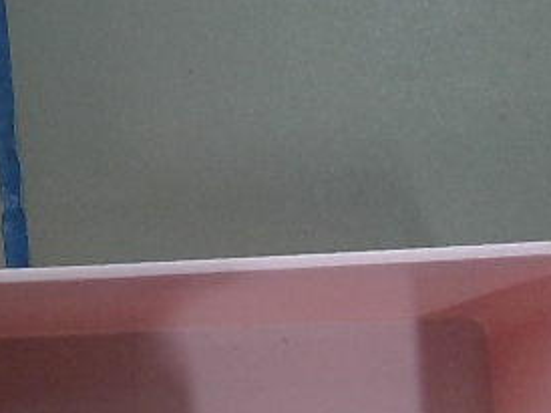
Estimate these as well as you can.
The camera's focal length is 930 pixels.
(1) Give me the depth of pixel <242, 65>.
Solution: It's 39.5 cm away.
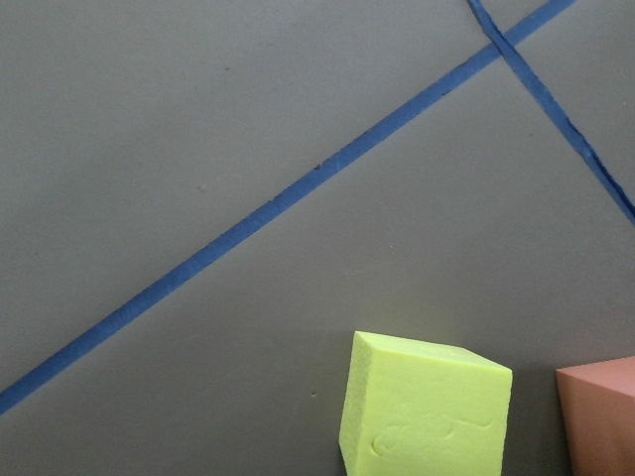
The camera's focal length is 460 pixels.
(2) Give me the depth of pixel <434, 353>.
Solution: It's 21.1 cm away.
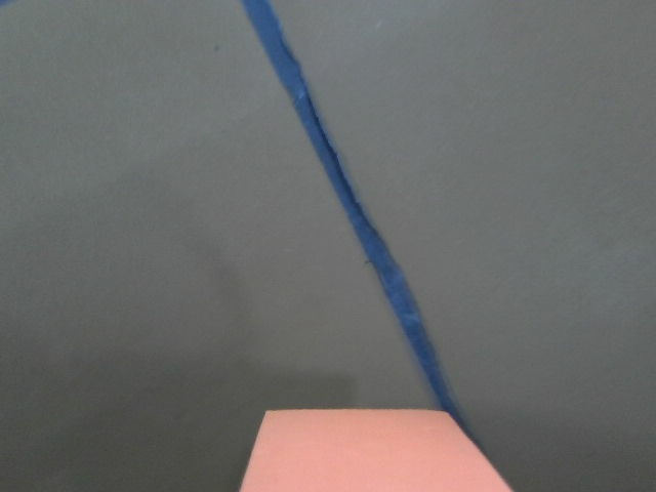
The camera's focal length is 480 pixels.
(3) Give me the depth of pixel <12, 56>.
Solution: It's 17.7 cm away.
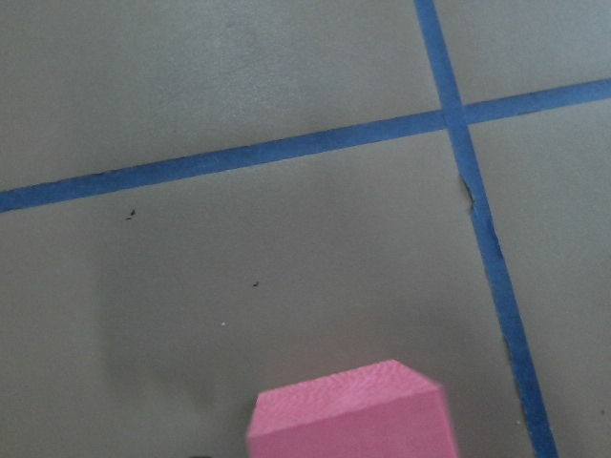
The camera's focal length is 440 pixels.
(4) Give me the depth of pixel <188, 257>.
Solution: It's 19.9 cm away.
